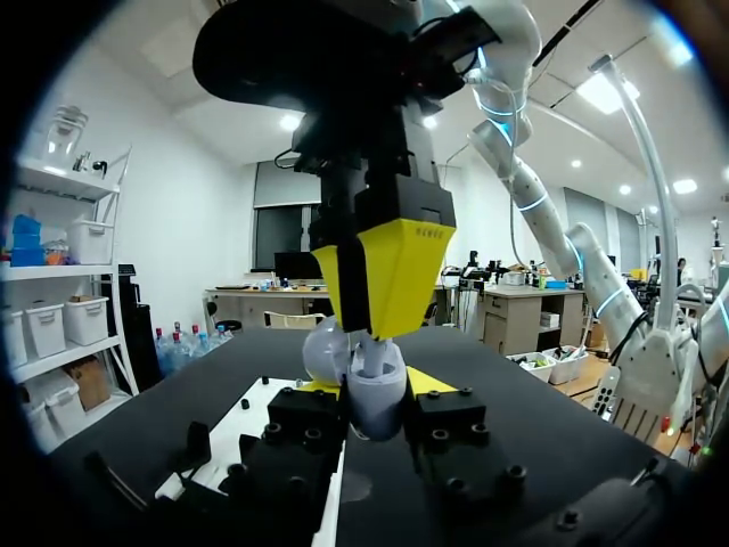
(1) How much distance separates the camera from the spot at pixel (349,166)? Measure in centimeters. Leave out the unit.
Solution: 9.9
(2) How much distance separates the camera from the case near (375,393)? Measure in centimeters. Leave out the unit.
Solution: 8.1
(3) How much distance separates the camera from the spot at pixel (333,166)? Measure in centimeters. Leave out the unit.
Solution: 10.2
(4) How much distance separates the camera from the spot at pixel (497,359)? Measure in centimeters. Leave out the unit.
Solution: 43.8
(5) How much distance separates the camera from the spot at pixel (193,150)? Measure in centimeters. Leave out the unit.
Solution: 174.1
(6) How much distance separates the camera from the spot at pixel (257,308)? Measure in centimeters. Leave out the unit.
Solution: 286.2
